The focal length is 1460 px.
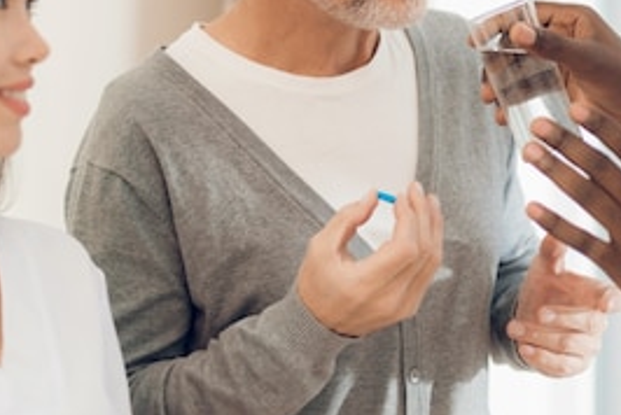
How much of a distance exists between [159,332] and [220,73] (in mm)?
313

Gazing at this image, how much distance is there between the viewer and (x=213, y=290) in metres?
1.68

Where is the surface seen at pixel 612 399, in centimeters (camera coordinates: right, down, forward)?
(62, 40, 300)

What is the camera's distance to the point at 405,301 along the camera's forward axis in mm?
1471

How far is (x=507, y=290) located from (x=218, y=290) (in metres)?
0.37

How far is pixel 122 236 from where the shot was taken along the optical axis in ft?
5.43

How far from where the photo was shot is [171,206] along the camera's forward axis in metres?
1.67

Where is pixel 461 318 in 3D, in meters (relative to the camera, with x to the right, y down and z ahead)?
(0.18, 0.13, 1.73)

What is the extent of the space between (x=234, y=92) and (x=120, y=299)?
0.28 meters

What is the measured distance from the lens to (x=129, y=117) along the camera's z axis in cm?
169

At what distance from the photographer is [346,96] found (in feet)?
5.82

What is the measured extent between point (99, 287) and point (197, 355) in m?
0.14

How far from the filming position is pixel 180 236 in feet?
5.48

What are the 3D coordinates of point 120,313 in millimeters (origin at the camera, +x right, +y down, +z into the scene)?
(-207, 116, 1647)

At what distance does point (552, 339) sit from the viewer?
1.65 metres

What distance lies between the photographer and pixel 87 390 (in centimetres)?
145

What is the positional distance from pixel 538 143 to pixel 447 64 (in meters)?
0.56

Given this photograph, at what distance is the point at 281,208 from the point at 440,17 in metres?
0.41
